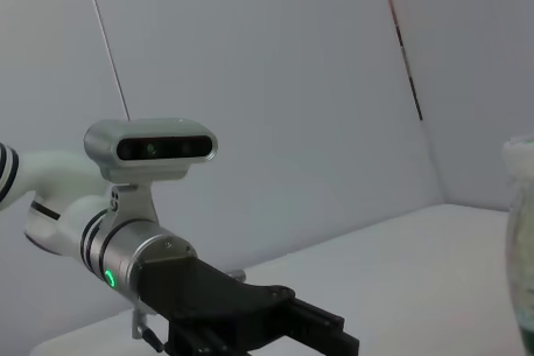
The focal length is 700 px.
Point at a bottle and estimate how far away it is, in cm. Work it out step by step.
Location: (526, 154)
Opposite edges: (525, 137), (525, 350)
Apparent span = 350 - 137 = 213 px
Real span ~ 11.4 cm
Depth = focal length * real span / apparent span = 700 * 11.4 / 213 = 37.5 cm
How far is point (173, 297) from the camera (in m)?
0.443
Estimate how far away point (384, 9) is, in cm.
99.9
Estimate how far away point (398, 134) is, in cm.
101.0
